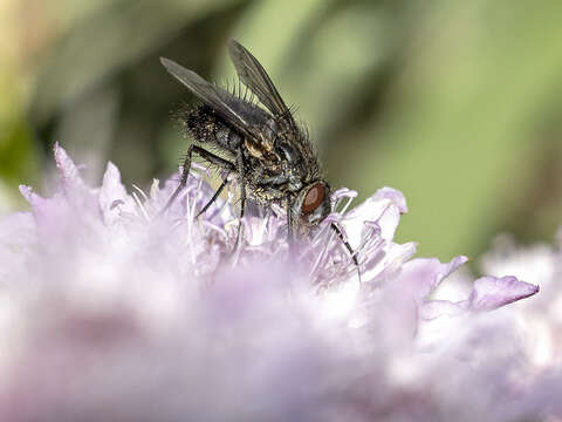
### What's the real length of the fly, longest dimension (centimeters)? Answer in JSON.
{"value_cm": 1.4}

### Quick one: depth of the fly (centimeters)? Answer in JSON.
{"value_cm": 7.1}

